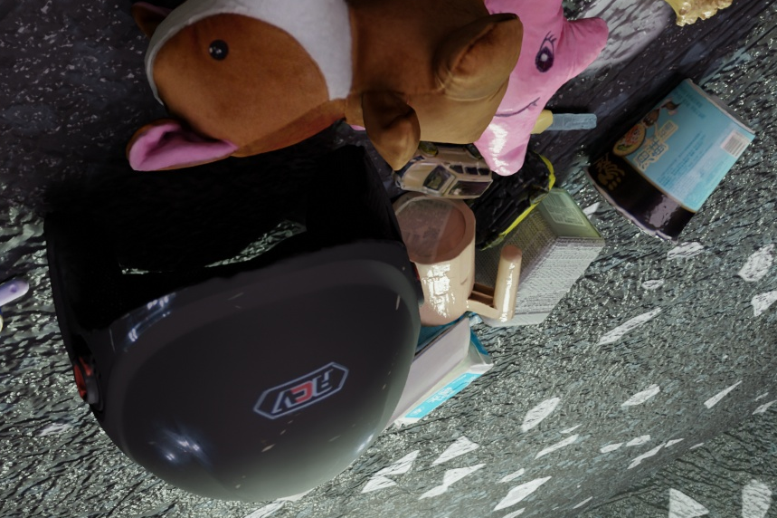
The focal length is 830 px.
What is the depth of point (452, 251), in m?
0.684
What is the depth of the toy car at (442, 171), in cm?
67.5
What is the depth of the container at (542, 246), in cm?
79.8
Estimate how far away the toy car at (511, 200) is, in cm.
74.1
